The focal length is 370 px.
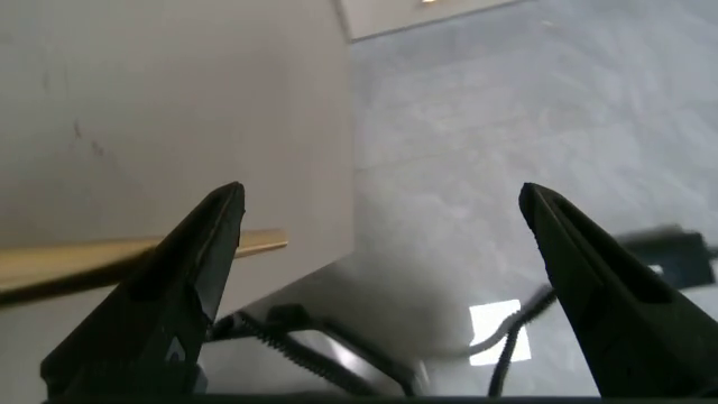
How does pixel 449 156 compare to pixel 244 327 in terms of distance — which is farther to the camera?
pixel 449 156

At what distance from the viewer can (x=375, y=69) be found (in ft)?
2.653

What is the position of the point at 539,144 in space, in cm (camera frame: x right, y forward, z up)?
(37.5, 74.5, 12.0)

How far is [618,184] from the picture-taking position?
716mm

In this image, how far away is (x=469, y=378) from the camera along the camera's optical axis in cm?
74.6

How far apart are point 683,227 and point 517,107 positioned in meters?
0.387

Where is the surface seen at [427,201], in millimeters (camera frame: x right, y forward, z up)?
(152, 775, 2)

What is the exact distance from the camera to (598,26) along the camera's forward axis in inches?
29.37

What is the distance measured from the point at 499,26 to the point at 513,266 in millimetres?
508

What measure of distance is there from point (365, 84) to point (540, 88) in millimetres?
368

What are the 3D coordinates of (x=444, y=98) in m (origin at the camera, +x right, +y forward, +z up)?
(0.190, 0.782, 0.224)

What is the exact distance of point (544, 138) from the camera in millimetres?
745

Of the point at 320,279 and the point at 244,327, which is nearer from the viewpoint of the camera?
the point at 244,327

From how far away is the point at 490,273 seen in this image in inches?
29.46

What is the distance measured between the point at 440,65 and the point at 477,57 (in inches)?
3.11

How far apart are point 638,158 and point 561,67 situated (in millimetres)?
237

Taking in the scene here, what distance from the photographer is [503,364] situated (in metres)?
0.739

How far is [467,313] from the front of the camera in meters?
0.752

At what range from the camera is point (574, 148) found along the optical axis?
0.734 meters

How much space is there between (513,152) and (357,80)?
371 millimetres
